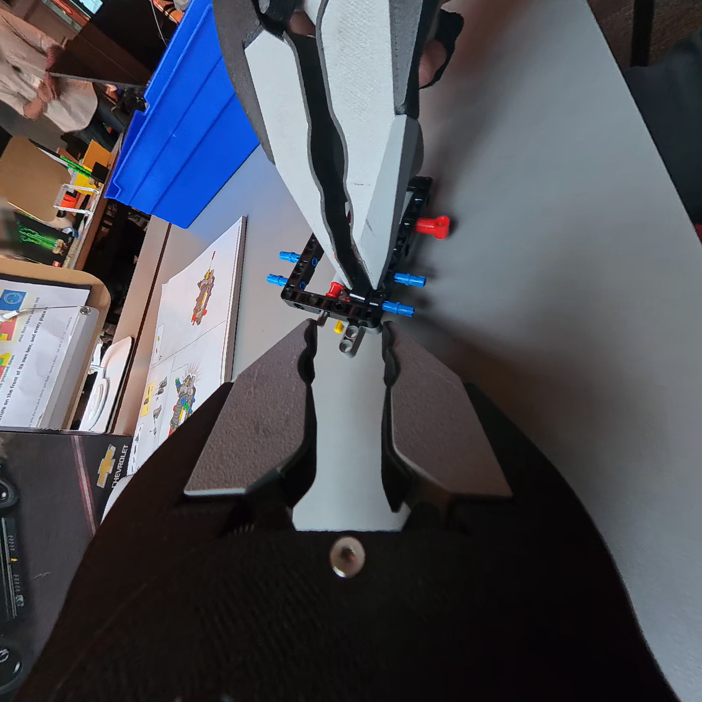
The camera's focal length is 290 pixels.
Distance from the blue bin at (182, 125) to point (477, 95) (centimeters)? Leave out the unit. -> 33.4
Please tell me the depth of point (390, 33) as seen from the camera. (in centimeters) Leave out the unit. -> 8.8
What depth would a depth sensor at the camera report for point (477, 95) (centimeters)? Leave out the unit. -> 17.2
